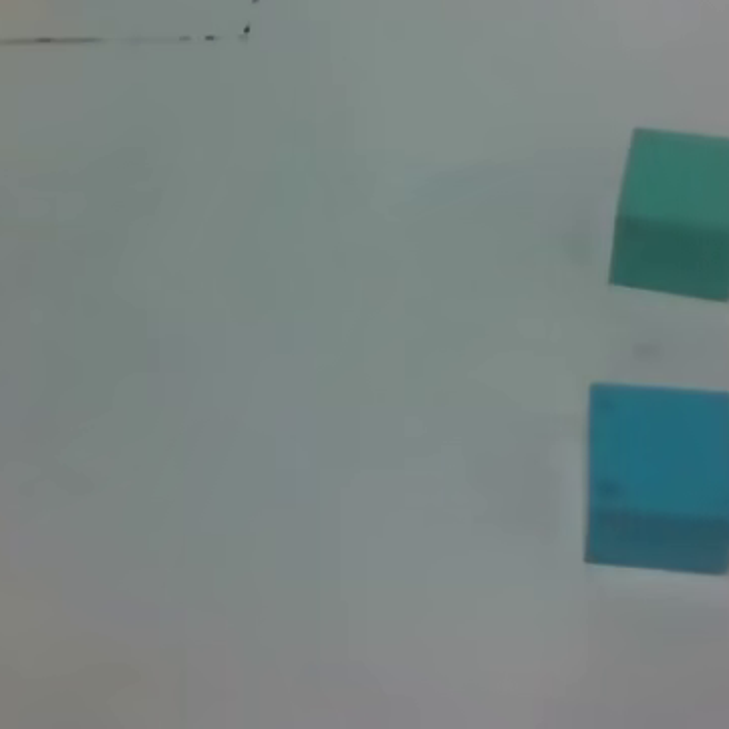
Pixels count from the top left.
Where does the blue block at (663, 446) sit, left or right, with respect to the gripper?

right

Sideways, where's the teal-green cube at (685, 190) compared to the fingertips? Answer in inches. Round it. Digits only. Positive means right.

5

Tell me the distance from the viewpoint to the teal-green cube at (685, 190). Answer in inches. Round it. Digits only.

15

